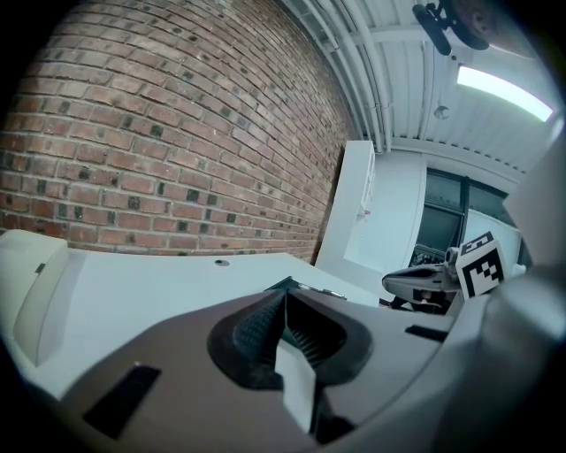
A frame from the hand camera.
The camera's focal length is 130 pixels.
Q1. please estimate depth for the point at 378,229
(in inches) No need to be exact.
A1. 82

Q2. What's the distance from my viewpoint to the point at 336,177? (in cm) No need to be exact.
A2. 133

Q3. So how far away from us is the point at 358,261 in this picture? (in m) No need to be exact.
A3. 1.19

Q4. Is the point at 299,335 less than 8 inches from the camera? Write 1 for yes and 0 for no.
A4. 1

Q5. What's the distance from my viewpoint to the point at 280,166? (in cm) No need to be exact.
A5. 72

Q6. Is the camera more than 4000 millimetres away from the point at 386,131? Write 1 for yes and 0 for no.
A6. 0

